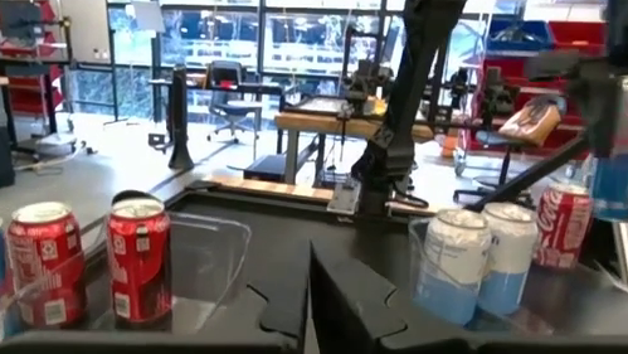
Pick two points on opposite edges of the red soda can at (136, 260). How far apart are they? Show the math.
Physical span ≈ 6.0 cm
Edge pixels: (110, 261), (170, 260)
Apparent span = √((170 - 110)² + (261 - 260)²) = 60 px
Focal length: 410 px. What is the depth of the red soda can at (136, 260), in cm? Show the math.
Distance from the camera = focal length × physical span / apparent span = 410 × 6.0 / 60 = 41.0 cm
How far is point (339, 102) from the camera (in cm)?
245.0
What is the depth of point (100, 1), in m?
4.402
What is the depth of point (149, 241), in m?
0.408
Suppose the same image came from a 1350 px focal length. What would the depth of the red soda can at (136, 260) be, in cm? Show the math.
Distance from the camera = focal length × physical span / apparent span = 1350 × 6.0 / 60 = 135.0 cm
